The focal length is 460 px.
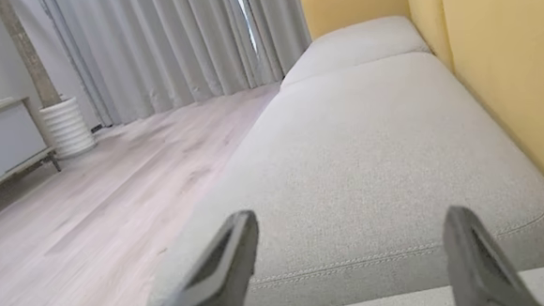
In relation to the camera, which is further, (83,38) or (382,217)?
(83,38)

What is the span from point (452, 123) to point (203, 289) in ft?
2.46

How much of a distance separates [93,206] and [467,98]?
70.64 inches

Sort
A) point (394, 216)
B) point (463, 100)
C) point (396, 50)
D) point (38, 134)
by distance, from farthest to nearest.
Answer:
point (38, 134) → point (396, 50) → point (463, 100) → point (394, 216)

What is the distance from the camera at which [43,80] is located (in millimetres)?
3286

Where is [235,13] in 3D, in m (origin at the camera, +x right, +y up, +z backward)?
(-0.254, 1.028, -3.588)

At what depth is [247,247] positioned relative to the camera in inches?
3.99

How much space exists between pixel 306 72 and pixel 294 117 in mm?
652

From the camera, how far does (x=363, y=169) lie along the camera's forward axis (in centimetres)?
66.7

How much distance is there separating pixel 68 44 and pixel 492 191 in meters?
3.94

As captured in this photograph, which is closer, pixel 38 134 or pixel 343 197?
pixel 343 197

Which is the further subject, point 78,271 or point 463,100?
point 78,271

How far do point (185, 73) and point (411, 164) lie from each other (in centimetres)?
335.4

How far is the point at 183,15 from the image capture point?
366.8 centimetres

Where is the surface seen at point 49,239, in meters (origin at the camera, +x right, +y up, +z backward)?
(-0.876, -0.350, -1.962)

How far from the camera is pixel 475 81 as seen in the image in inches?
41.48

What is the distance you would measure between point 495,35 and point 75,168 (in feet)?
9.11

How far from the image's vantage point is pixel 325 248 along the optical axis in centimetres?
54.2

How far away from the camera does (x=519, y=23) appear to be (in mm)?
629

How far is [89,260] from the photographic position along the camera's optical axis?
64.41 inches

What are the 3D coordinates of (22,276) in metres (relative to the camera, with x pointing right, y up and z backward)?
(-0.854, -0.429, -1.699)

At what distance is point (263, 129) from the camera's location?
1098 mm

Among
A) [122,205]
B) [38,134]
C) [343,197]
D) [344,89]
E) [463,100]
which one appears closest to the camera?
[343,197]
